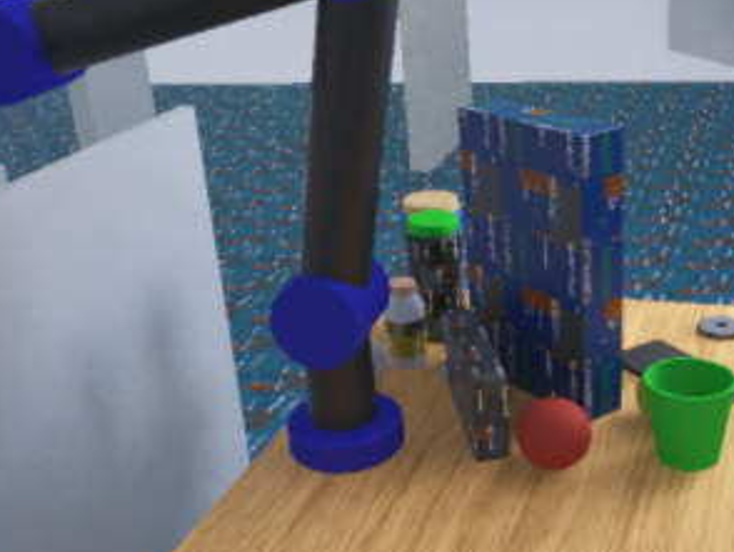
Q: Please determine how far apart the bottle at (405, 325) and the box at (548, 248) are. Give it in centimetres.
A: Approximately 22.6 cm
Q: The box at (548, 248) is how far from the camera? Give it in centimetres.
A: Approximately 105.5 cm
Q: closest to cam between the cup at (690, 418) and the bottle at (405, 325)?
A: The cup
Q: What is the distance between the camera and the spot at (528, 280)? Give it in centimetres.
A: Approximately 109.8 cm
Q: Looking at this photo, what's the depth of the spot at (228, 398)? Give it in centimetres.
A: Approximately 164.5 cm
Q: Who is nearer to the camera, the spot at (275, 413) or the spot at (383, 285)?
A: The spot at (383, 285)
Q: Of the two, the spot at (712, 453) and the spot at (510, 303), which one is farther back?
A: The spot at (510, 303)
